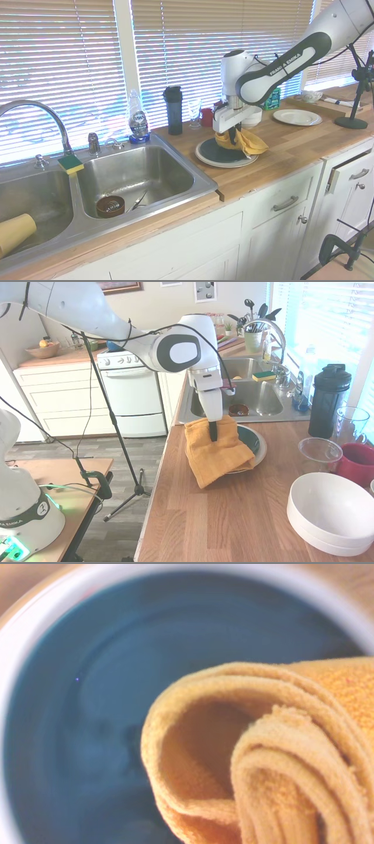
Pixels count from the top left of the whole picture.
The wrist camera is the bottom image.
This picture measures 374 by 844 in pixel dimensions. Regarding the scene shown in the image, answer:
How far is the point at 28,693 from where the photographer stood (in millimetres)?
184

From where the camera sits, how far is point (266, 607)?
0.21 metres

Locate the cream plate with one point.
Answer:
(18, 634)

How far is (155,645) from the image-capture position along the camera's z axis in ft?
0.66

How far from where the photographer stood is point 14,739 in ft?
0.60

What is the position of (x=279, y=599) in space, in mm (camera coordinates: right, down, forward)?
(53, -64, 214)

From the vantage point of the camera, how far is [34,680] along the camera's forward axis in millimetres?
184

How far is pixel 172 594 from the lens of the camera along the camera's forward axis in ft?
0.66

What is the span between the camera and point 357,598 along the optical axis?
0.23m

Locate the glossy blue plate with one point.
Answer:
(88,710)

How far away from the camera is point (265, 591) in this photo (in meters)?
0.21

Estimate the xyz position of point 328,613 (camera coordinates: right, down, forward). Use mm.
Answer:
(85, -57, 219)

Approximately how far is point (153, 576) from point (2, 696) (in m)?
0.10

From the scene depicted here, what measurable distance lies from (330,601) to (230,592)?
0.07 meters

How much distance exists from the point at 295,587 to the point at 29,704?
0.552 feet
